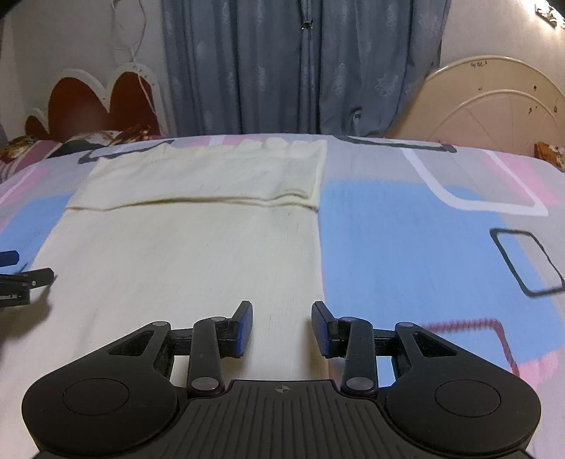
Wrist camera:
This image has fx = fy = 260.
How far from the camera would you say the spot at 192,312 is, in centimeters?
18.6
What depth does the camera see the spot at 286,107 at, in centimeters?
113.8
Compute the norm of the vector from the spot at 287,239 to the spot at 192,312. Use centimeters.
10.7
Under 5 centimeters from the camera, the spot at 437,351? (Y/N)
N
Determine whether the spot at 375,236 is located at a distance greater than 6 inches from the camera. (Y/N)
Y
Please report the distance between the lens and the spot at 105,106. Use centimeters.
110.3
